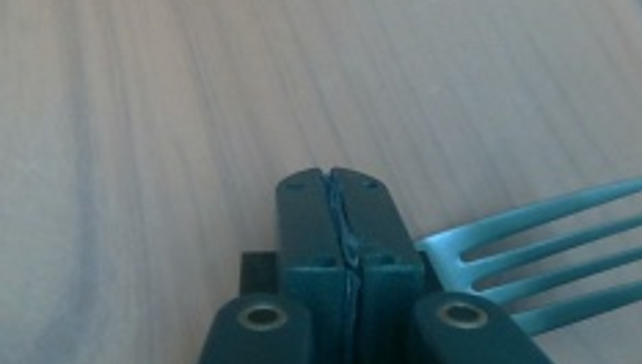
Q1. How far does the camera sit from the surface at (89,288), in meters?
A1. 0.114 m

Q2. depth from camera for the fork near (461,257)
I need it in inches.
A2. 4.8 in

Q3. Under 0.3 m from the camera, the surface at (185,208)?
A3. yes

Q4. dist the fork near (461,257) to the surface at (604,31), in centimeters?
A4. 5.8 cm

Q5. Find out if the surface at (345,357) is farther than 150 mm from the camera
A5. no

